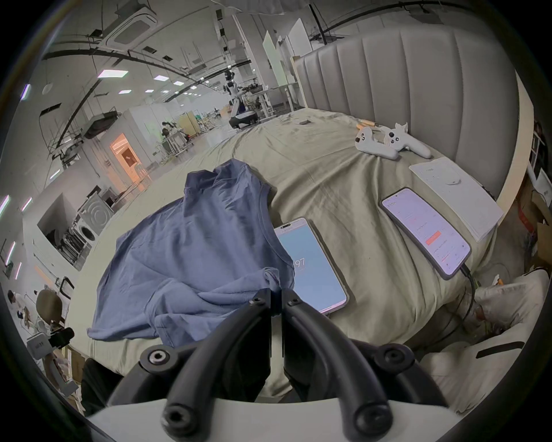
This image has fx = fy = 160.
In this image, the depth of the spot at (221, 261) is roughly 25.4 centimeters.
The range from the camera to the spot at (241, 118) is 329.1 centimeters.
The range from the camera to the spot at (214, 265) is 25.3 centimeters.
From the lens, the spot at (333, 283) is about 17.5 centimeters away.
The distance between the lens and the spot at (411, 208) is 19.6 centimeters.
The distance separating the spot at (214, 265) and the spot at (230, 152) is roughly 55.1 centimeters.
